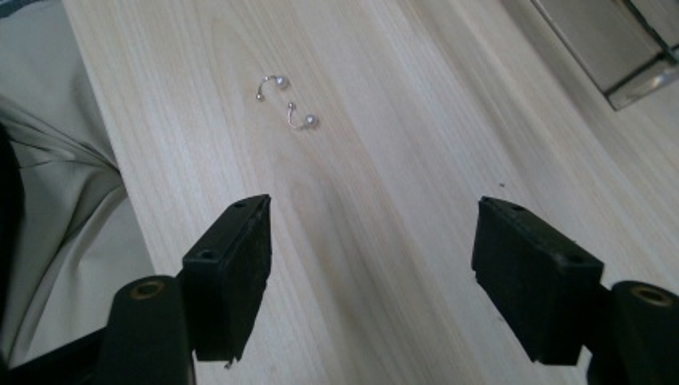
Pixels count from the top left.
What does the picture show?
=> Two small, curved, silvery pieces that look like earrings lie near a black gripper, with beige fabric on the left and a clear or shiny object in the top right corner.
At what distance from the camera does the spot at <412, 292> appear, in millimetres?
=> The spot at <412, 292> is at a depth of 142 mm.
How far from the camera would you say the table at <417, 161> is, in millimetres?
=> Seen from the camera, the table at <417, 161> lies at a depth of 152 mm.
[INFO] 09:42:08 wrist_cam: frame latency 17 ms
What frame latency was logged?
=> The logged frame latency was 17 ms.
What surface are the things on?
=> A light wood-grain tabletop.
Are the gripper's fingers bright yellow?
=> No, the gripper's fingers are black.
Depth-wise, which is further back, the spot at <90, 143> or the spot at <313, 236>?
=> Of the spot at <90, 143> and the spot at <313, 236>, the one farther from the camera is the spot at <90, 143>.
Range to the spot at <558, 71>, in millimetres?
=> The range from the camera to the spot at <558, 71> is 156 mm.
